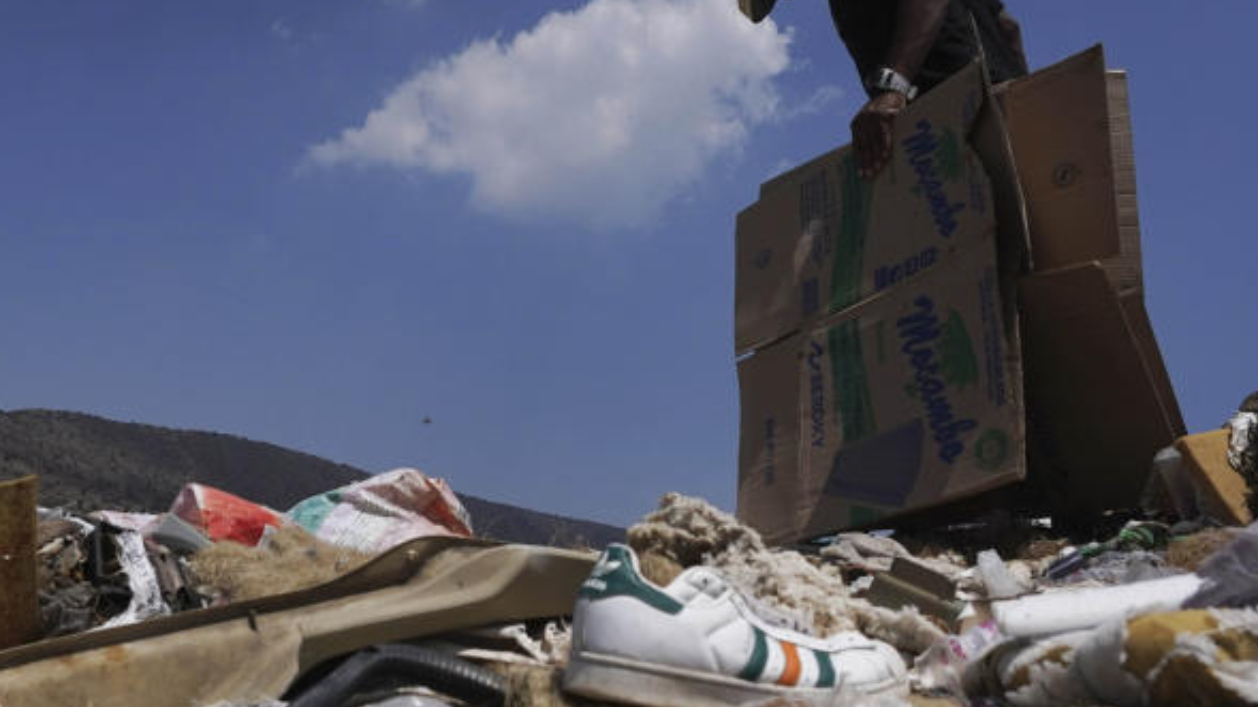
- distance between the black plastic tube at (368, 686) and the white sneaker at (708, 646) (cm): 23.3
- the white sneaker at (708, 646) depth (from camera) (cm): 94.2
